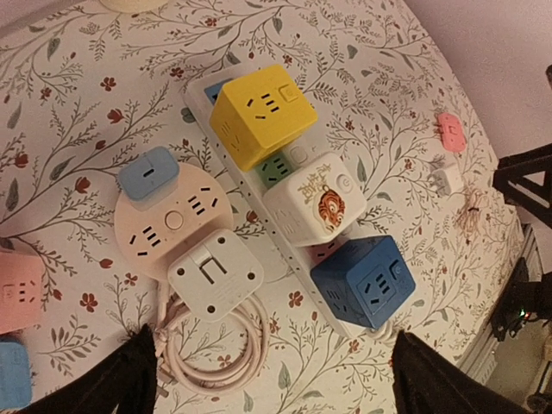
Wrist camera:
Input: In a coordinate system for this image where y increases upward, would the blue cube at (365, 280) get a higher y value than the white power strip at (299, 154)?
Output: no
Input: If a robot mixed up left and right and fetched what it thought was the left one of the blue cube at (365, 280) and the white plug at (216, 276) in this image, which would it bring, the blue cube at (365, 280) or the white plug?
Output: the blue cube
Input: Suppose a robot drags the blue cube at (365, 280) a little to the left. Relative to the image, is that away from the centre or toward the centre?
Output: toward the centre
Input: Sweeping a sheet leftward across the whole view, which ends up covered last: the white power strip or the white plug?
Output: the white plug
